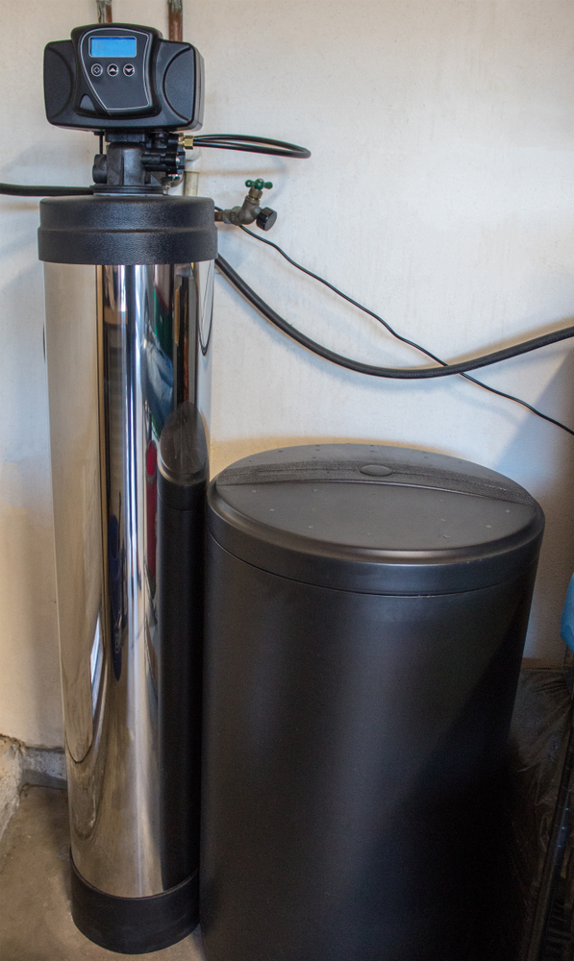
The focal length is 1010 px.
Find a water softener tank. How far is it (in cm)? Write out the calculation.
Location: (132, 547)
Opposite edges: (126, 189), (137, 950)
Span in pixels = √((137 − 126)² + (950 − 189)²) = 761 px
Physical span ≈ 119.8 cm
Distance = focal length × physical span / span in pixels = 1010 × 119.8 / 761 = 159.0 cm
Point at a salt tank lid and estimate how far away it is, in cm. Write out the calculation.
Location: (373, 519)
Opposite edges: (212, 505), (540, 533)
Span in pixels = √((540 − 212)² + (533 − 505)²) = 329 px
Physical span ≈ 46.1 cm
Distance = focal length × physical span / span in pixels = 1010 × 46.1 / 329 = 141.5 cm
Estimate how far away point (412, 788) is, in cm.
137.9
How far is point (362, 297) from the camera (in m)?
1.76
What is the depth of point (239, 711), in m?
1.45
